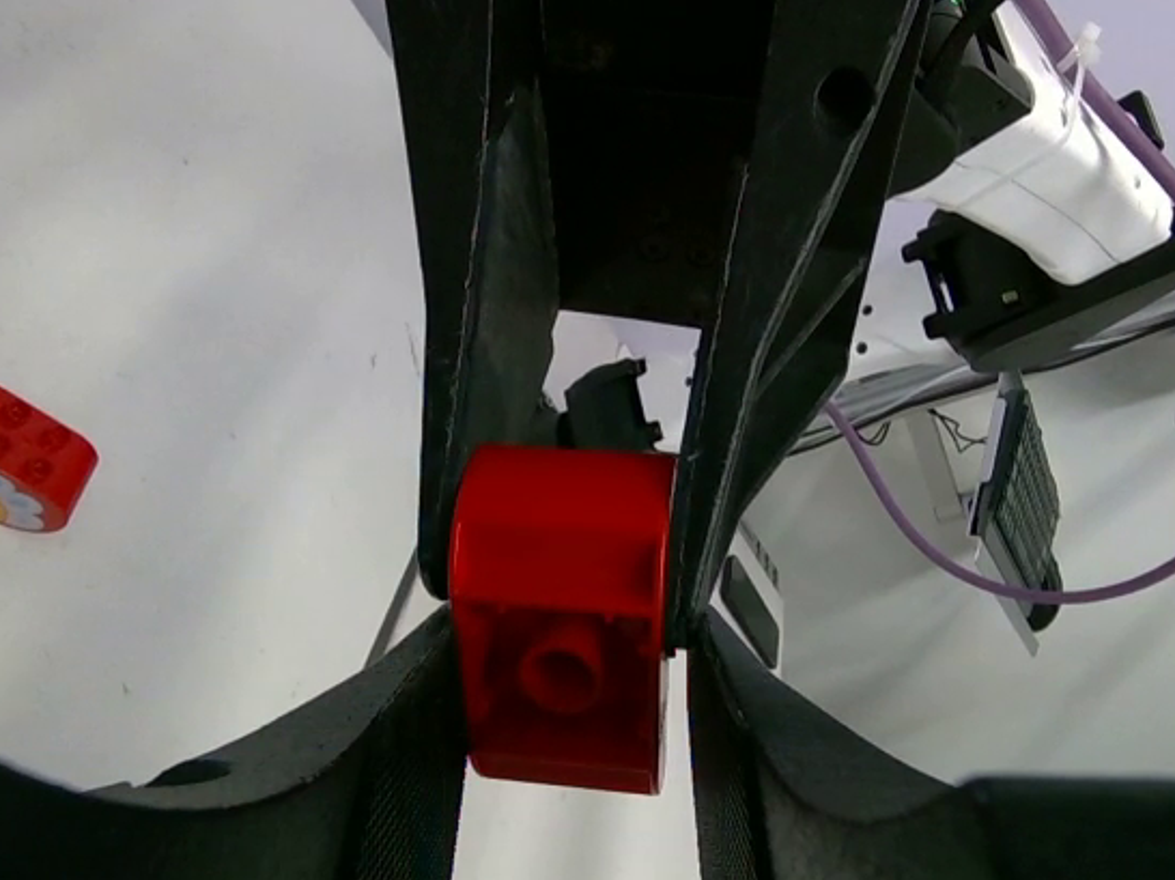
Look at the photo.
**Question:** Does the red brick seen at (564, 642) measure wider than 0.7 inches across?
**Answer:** Yes

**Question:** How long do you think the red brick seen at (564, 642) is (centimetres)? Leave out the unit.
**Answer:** 5.3

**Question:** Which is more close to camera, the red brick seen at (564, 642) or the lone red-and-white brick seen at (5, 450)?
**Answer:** red brick

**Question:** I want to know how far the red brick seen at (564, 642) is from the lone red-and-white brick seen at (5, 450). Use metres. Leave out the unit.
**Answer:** 0.291

